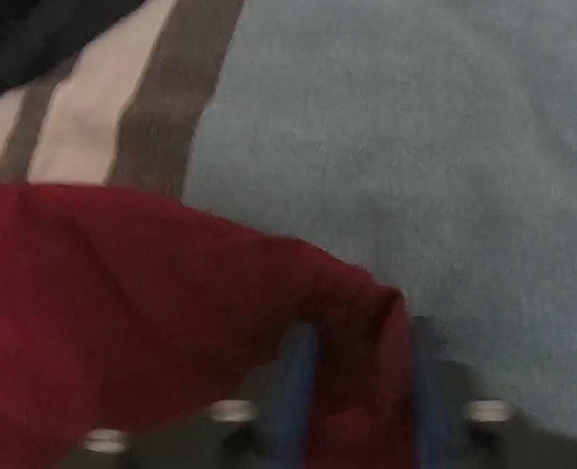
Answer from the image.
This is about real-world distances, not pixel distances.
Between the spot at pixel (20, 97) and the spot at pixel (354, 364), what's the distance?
around 0.247 metres
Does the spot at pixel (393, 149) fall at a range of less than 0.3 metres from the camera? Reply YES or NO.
YES
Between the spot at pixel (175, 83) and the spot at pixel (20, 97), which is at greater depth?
the spot at pixel (20, 97)
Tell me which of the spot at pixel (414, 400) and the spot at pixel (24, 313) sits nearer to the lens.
the spot at pixel (414, 400)
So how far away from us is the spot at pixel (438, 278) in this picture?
around 0.110 metres
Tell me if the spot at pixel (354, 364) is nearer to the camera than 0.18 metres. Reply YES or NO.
YES
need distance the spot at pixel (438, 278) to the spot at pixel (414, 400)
around 0.036 metres
